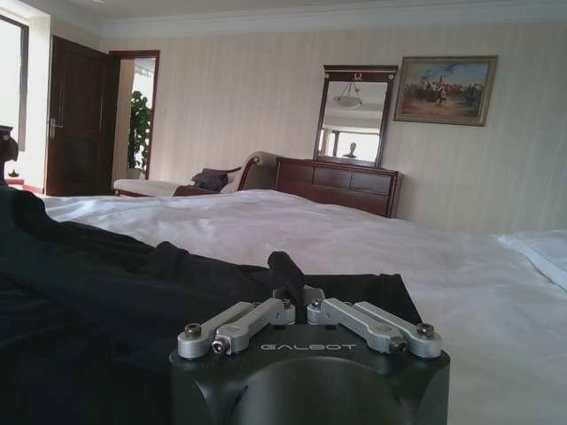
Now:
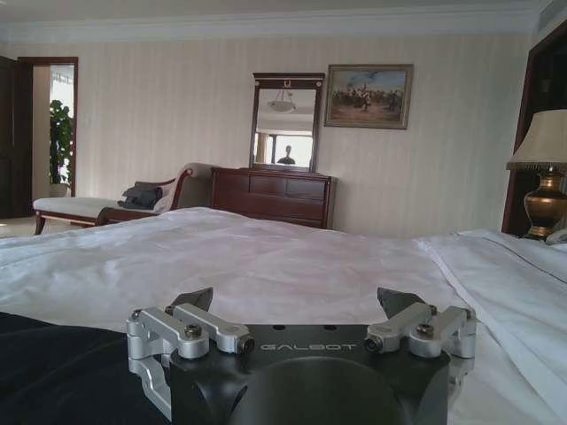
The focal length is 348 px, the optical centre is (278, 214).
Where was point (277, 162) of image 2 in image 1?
[341, 157]
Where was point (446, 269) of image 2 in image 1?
[538, 258]
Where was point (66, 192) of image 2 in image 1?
[140, 176]
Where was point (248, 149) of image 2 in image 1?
[313, 141]
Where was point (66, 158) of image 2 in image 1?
[141, 145]
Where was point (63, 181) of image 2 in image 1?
[137, 166]
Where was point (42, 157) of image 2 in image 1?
[122, 143]
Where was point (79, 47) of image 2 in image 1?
[161, 41]
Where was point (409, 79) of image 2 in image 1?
[492, 72]
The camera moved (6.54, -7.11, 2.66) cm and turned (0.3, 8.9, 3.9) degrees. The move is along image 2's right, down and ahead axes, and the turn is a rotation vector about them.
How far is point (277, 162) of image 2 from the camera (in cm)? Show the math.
In image 1: (341, 157)
Lens distortion: small
Corrected for the turn = (341, 157) rotated by (-0.3, -8.9, -3.9) degrees = (282, 157)
Parallax in x = 282 - 277 = 5 px, too small to triangulate
Estimated depth: about 365.8 cm
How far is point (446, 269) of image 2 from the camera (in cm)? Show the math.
In image 1: (538, 258)
Lens distortion: small
Corrected for the turn = (538, 258) rotated by (-0.3, -8.9, -3.9) degrees = (464, 241)
Parallax in y = 241 - 269 = -28 px
Pixels from centre = 241 - 214 = 27 px
Depth = (focal length * move down - pixels from centre * move ahead) / parallax = (348 * (-7.11) - 27 * 2.66) / (-28) = (-2474.28 - 71.82) / (-28) = -2546.1 / (-28) = 90.9 cm
